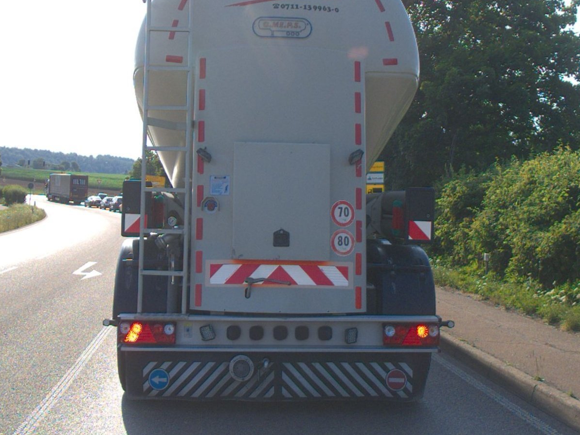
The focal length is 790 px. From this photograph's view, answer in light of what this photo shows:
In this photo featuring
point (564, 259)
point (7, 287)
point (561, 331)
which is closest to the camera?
point (561, 331)

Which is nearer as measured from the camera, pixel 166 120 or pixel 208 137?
pixel 208 137

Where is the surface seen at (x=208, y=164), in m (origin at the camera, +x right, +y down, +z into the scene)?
(-0.63, -0.39, 6.00)

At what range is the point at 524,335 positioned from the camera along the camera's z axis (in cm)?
933

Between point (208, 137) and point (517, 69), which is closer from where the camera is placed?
point (208, 137)

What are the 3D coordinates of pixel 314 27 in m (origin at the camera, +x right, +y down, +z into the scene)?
(0.19, -1.42, 6.14)

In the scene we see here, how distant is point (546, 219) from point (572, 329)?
12.6ft

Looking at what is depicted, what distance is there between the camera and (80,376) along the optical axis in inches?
277

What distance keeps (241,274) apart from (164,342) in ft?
2.40

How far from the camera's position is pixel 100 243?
30.0 meters

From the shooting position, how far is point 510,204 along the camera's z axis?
50.7 ft

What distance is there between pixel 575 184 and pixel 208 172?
7.79 meters

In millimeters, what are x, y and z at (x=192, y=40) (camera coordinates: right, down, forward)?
(-756, -1319, 6076)

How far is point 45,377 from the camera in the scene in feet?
22.9

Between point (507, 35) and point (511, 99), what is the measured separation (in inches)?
133

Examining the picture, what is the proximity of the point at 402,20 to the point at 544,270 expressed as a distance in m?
7.45

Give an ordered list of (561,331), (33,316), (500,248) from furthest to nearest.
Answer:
(500,248)
(33,316)
(561,331)

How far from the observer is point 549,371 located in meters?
7.12

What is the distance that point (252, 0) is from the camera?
242 inches

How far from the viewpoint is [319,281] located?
5891 millimetres

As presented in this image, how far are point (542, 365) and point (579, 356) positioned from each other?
41.9 inches

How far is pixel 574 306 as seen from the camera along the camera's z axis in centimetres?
1037

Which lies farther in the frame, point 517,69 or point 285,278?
point 517,69
